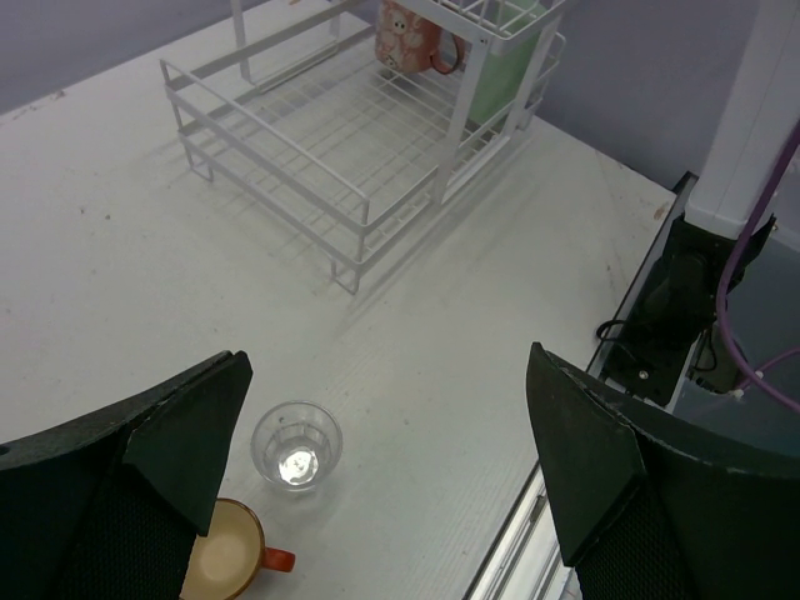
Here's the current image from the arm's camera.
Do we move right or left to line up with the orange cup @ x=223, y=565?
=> Left.
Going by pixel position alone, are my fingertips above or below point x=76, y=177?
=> Below.
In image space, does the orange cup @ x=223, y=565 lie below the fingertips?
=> Yes.
